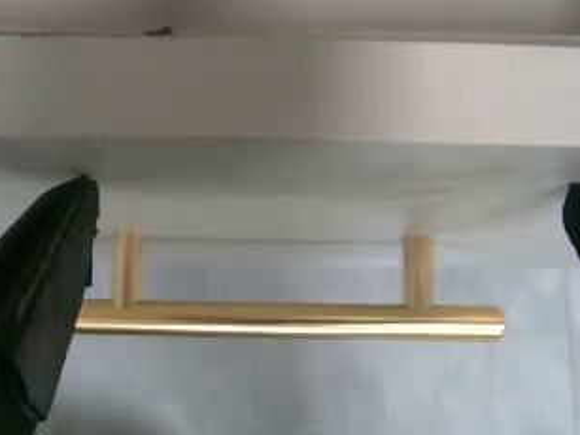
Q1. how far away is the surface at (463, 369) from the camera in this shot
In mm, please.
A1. 273mm.

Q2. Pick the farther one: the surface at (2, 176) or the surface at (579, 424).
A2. It's the surface at (579, 424).

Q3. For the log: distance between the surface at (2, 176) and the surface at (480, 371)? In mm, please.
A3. ~218mm

